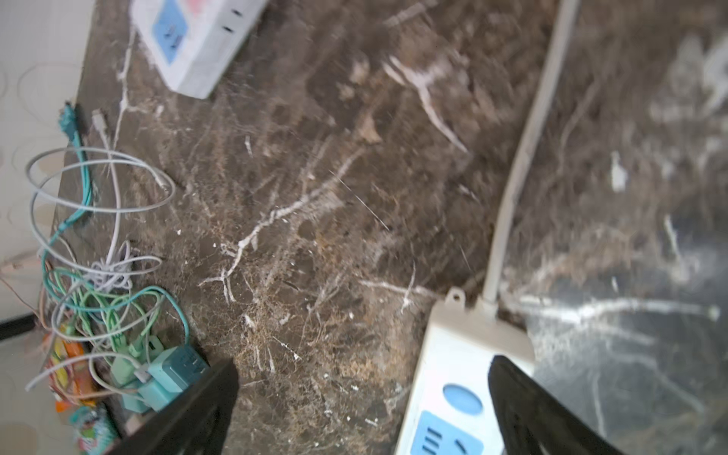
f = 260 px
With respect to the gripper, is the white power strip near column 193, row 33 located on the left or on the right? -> left
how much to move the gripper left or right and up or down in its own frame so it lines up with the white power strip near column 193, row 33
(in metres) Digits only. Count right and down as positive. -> [-0.119, -0.120]
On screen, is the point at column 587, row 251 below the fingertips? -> no
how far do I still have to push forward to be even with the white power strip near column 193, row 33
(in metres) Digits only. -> 0.160
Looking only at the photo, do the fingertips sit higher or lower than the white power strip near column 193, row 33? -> lower
